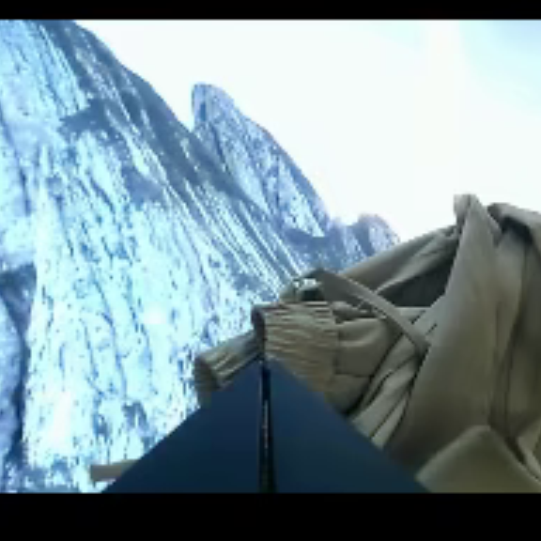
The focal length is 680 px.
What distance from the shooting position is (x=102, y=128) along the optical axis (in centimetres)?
43.8

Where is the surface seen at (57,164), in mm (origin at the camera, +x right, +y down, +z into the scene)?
(-134, -67, 423)

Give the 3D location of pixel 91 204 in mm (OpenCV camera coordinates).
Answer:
(-113, -42, 427)

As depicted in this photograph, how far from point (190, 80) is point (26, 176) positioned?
13.1cm

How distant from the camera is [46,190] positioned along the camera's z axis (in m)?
0.42

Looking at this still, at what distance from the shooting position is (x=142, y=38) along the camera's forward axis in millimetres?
459

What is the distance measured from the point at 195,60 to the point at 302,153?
0.10m

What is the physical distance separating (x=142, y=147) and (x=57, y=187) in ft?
0.20

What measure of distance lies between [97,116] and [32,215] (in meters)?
0.08

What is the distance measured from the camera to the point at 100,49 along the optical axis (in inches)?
17.58

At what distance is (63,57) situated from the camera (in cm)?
43.6

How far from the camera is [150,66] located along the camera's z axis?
45.8 cm

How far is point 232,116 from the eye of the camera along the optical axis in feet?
1.55

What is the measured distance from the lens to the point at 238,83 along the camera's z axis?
18.92 inches

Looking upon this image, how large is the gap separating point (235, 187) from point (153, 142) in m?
0.06

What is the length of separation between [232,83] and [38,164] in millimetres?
148

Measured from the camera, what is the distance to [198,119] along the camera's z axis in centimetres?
46.4

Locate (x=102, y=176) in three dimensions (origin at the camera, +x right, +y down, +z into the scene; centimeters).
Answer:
(-10.8, -6.1, 43.3)
